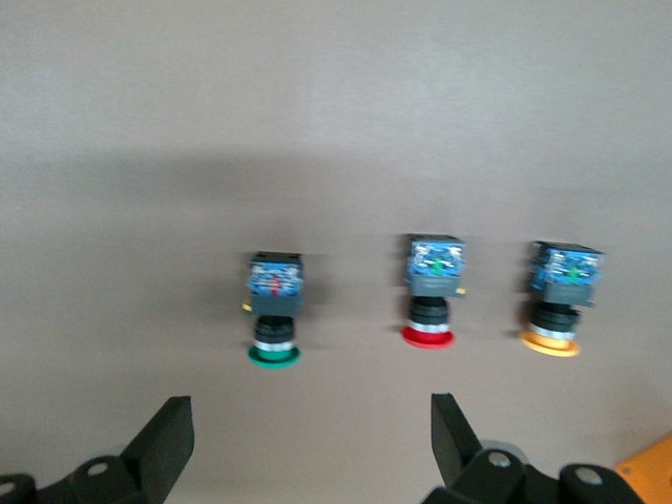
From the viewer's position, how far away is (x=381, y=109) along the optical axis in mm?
270

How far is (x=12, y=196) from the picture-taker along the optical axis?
0.924 feet

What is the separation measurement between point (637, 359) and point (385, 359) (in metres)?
0.204

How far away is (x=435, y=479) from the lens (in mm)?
353

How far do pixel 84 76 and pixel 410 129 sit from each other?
216 mm

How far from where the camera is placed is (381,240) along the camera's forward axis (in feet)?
0.966

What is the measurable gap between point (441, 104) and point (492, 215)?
0.283 ft

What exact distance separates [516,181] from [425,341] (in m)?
0.130

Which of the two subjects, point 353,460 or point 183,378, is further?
point 353,460

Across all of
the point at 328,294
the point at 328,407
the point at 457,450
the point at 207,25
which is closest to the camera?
the point at 457,450

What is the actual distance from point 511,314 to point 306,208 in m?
0.177

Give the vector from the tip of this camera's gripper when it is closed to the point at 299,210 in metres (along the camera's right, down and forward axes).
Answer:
(-0.017, -0.090, 0.124)

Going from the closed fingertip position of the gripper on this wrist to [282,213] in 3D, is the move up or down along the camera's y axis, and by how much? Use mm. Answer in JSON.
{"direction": "up", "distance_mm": 88}

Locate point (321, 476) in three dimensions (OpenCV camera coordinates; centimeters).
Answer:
(-1.4, 19.3, 35.0)

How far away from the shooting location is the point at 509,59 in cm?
26.2

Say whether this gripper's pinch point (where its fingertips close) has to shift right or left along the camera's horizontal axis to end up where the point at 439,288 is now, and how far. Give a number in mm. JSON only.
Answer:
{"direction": "right", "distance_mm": 79}

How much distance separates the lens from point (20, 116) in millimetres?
268

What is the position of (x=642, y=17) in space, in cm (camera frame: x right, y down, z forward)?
(19.3, -15.0, 25.7)

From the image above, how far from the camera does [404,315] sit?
0.311 meters

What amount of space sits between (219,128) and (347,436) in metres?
0.261

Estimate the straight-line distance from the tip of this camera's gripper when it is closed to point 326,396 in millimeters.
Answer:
174

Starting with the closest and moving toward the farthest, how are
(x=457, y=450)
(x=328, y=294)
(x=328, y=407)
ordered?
(x=457, y=450) → (x=328, y=294) → (x=328, y=407)

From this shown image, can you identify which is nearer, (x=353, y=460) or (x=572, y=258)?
(x=572, y=258)

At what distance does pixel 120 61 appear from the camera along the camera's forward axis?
0.260 m

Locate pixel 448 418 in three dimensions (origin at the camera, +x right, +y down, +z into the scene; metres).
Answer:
(0.035, 0.052, 0.128)

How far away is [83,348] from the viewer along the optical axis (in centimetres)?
31.4

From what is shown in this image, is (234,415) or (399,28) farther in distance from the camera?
(234,415)
